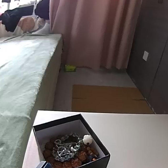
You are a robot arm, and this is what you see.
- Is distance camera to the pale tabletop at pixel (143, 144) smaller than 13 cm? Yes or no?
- No.
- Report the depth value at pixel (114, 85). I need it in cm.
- Approximately 146.8 cm.
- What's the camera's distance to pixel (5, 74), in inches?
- Approximately 23.5 in.
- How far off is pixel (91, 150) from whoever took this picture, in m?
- Approximately 0.238 m.
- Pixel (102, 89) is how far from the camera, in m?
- Approximately 1.376 m.
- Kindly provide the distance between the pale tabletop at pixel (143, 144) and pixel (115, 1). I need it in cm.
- Approximately 147.5 cm.
